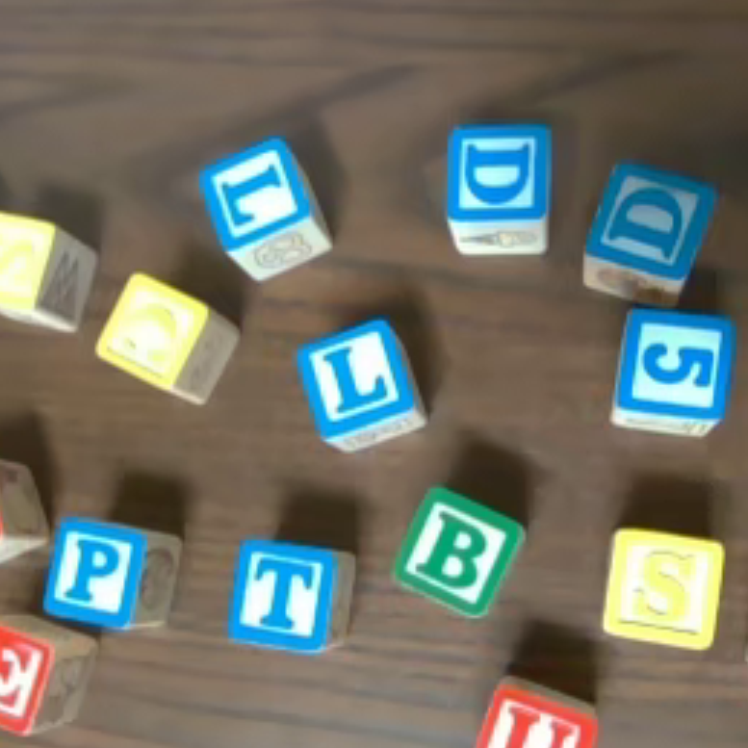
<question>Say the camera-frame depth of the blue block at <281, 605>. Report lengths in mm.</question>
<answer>281 millimetres</answer>
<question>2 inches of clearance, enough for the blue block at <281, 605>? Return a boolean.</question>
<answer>true</answer>
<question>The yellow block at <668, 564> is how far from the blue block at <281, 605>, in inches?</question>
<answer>4.4 inches</answer>
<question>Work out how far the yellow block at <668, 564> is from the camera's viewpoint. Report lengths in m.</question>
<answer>0.262 metres</answer>
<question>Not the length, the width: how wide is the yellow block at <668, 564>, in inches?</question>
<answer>1.1 inches</answer>
